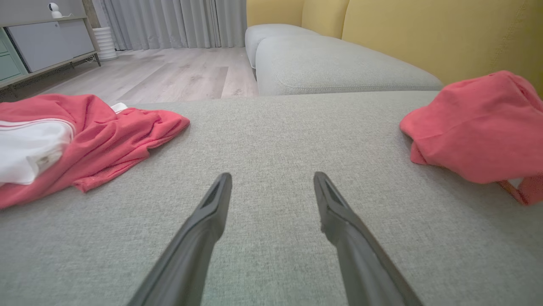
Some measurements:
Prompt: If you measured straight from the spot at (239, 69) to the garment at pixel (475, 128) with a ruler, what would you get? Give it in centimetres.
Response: 218.0 cm

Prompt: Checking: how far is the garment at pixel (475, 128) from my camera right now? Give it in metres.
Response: 0.152 m

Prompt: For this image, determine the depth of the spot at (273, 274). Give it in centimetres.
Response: 13.3 cm

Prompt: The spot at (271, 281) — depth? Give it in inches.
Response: 5.1 in

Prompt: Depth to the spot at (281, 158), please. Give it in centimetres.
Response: 21.9 cm

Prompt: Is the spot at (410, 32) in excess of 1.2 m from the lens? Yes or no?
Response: No

